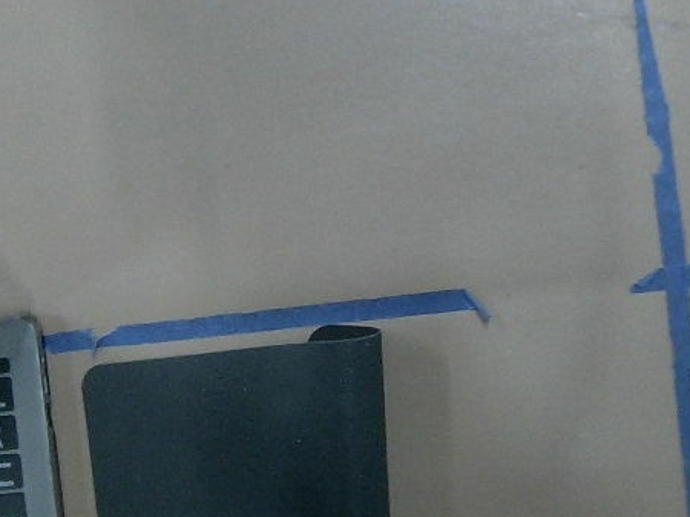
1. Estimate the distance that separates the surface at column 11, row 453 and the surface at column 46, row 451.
1.9 cm
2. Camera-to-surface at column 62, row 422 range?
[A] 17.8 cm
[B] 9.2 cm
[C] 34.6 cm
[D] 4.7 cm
[C] 34.6 cm
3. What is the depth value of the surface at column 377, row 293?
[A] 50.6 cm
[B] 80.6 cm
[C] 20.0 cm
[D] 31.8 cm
[D] 31.8 cm
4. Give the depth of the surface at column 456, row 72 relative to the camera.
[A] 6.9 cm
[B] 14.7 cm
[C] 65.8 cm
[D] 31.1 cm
[D] 31.1 cm
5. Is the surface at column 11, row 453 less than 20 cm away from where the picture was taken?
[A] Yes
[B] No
[B] No
